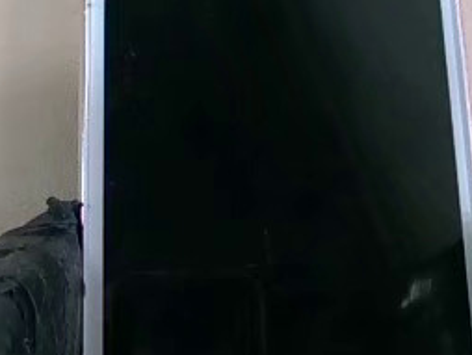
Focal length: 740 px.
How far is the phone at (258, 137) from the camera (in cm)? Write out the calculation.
Real span ≈ 5.3 cm
Opposite edges: (82, 137), (471, 137)
Apparent span = 471 − 82 = 389 px
Distance = focal length × real span ÷ apparent span = 740 × 5.3 ÷ 389 = 10.1 cm
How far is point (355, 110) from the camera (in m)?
0.102
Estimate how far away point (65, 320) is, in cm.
8.7
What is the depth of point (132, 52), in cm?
10.1
